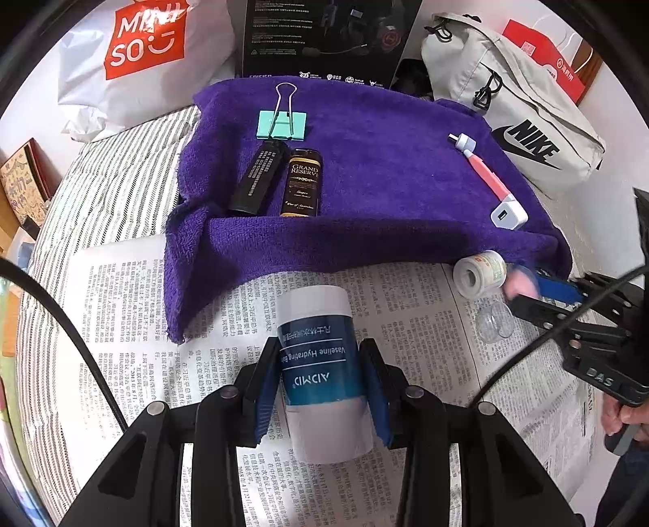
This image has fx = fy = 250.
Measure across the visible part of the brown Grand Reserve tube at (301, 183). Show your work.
Physical size ≈ 2.3 cm
Opposite edges: (286, 181), (320, 186)
Apparent size = √((320 − 286)² + (186 − 181)²) = 34 px
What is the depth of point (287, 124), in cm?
18.4
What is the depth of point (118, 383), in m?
0.098
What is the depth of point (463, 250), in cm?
14.9
